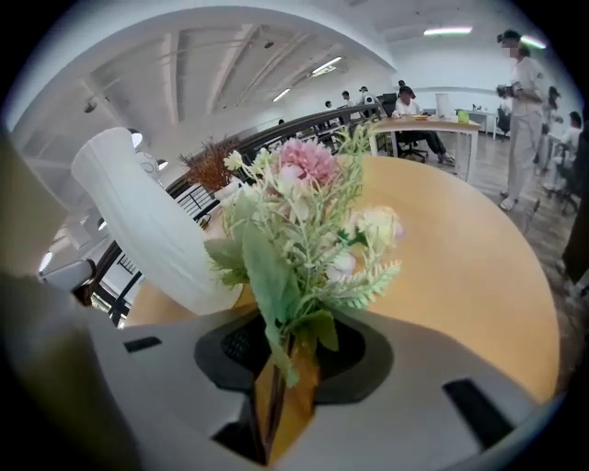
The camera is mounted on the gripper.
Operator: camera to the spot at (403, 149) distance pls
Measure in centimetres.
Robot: 173.7 cm.
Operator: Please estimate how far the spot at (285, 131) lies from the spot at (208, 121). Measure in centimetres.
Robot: 507.1 cm.
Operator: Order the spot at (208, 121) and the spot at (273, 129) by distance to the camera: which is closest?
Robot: The spot at (273, 129).
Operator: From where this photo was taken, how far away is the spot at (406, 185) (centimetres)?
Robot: 17.7 cm.
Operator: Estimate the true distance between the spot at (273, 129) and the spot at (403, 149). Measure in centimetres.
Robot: 227.5 cm.
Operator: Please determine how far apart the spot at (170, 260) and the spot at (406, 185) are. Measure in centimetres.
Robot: 32.0 cm.
